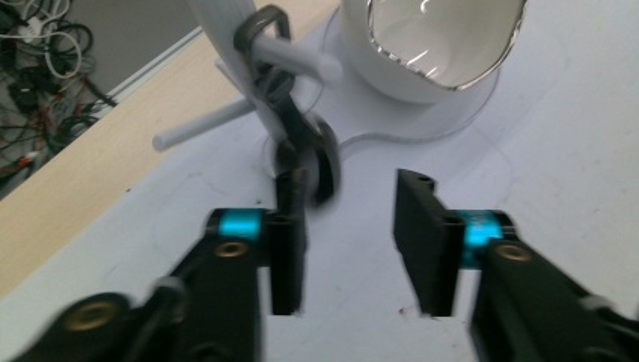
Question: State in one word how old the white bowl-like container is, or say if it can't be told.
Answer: Unknown

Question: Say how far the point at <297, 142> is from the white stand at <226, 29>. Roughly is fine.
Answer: 100 millimetres

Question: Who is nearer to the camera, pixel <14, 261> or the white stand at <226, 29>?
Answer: the white stand at <226, 29>

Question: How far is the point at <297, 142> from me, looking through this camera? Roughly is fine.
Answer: 208 millimetres

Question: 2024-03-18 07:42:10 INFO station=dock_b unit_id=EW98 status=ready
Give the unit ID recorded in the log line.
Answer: The unit ID is EW98.

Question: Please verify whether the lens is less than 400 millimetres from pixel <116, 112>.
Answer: yes

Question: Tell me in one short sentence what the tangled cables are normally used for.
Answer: They are normally used to carry power or data between devices.

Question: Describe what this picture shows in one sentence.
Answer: A black two-fingered gripper with blue bands reaches over a white surface toward a dark object hanging from a white stand, with a white cup or bowl with a shiny rim nearby and tangled cables in the corner.

